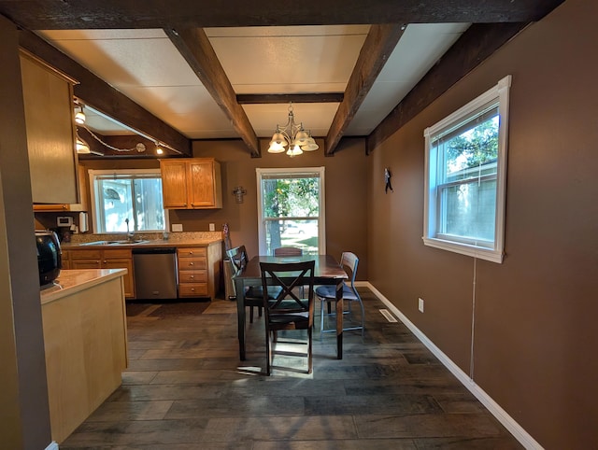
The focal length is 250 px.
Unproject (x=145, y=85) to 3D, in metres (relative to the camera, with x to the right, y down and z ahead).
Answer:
(-1.43, -1.30, 2.38)

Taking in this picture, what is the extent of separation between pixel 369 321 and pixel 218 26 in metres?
2.98

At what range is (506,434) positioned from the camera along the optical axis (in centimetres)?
147

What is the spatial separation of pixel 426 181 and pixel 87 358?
118 inches

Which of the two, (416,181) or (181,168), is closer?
(416,181)

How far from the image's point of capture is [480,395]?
5.63ft

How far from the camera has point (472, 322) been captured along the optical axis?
1.82 m

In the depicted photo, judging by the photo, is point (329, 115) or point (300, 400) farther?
point (329, 115)

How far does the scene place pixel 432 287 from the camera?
2.33 metres

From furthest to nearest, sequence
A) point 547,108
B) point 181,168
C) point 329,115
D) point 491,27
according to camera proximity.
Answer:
point 181,168
point 329,115
point 491,27
point 547,108

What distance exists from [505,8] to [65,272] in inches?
124

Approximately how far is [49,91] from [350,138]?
3.73 meters

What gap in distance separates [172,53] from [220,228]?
111 inches

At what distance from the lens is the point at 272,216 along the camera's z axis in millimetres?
4398

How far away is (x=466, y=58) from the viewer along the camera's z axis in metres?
1.77

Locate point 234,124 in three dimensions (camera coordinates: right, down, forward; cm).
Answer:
(-68, -107, 272)

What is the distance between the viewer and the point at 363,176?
4.35 meters

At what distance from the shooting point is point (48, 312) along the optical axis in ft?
4.62

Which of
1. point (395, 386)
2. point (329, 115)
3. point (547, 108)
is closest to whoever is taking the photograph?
point (547, 108)

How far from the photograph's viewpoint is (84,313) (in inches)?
65.0

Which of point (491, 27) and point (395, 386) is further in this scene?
point (395, 386)

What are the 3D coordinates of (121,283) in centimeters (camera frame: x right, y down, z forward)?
(-139, 46, 201)

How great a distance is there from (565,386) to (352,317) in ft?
6.64
